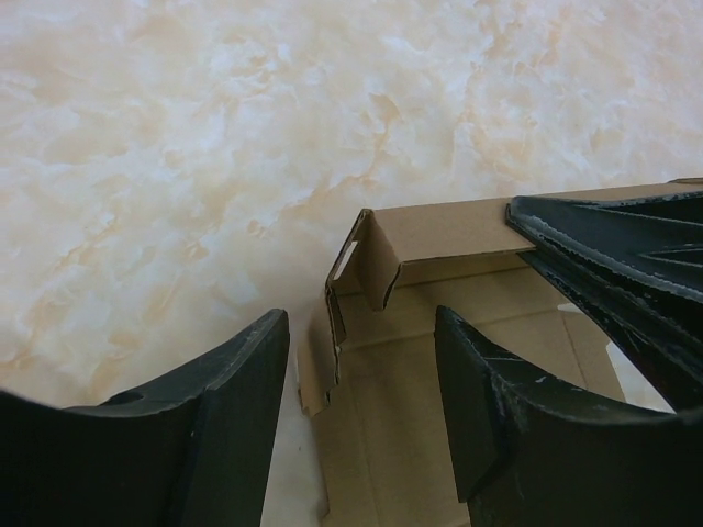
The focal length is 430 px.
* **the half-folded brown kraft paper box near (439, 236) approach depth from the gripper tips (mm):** 6
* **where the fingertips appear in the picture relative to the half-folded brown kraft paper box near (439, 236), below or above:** below
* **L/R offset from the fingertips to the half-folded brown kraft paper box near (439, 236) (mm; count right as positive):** 23
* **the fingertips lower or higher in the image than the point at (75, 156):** lower
